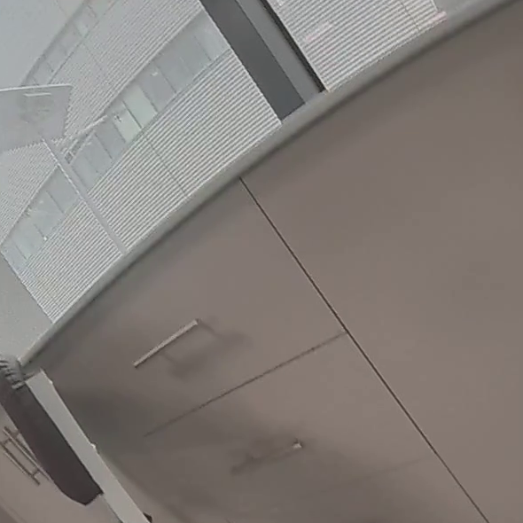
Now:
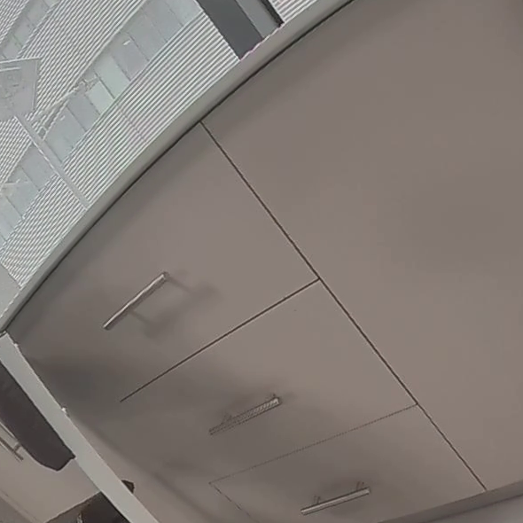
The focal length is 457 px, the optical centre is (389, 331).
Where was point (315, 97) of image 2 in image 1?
[351, 161]
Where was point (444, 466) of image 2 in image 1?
[459, 513]
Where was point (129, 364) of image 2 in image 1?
[155, 402]
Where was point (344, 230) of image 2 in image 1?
[373, 288]
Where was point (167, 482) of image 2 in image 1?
[184, 516]
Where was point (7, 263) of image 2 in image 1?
[28, 283]
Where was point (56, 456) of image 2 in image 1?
[83, 491]
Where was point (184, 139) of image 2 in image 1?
[223, 194]
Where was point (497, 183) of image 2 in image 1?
[522, 248]
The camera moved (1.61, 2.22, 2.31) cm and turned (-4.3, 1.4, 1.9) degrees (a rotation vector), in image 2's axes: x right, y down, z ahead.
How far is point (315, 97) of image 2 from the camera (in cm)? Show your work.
In image 1: (351, 161)
Lens distortion: too large to triangulate
Estimated depth ≈ 41.7 cm
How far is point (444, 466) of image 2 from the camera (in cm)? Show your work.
In image 1: (459, 513)
Lens distortion: too large to triangulate
Estimated depth ≈ 69.1 cm
